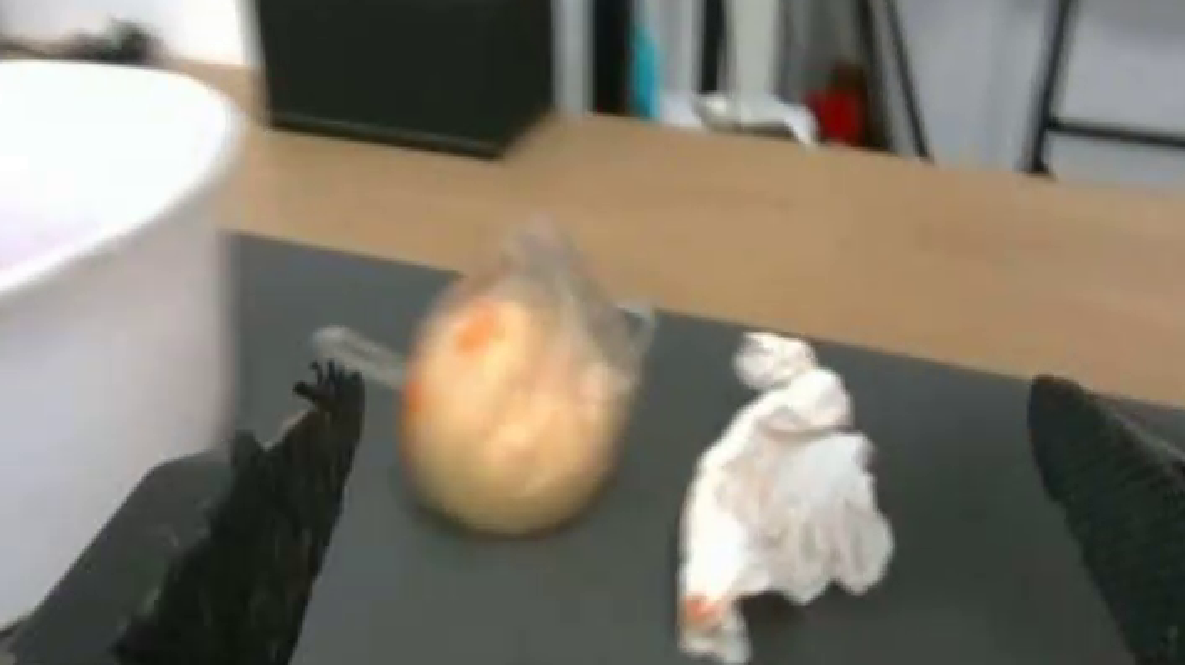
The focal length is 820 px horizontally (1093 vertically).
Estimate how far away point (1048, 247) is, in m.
0.49
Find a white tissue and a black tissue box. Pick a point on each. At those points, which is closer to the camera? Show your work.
White tissue: at (780, 510), depth ≈ 27.4 cm
Black tissue box: at (404, 52), depth ≈ 60.8 cm
Depths: 27.4 < 60.8
Closer: white tissue
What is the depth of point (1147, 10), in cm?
235.3
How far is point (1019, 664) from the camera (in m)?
0.26
